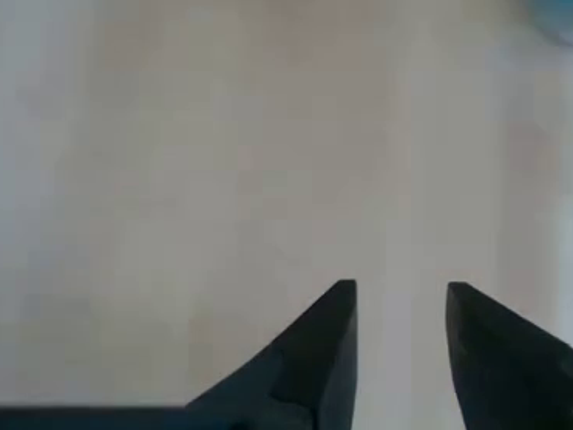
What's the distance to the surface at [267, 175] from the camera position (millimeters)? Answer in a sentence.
It's about 191 mm away.
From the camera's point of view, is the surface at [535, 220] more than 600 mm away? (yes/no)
No.
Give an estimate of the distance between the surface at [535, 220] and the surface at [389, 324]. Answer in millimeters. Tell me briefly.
~105 mm
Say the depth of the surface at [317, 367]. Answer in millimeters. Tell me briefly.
66 mm or so.
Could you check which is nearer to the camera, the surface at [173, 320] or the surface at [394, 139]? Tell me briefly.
Going with the surface at [173, 320].
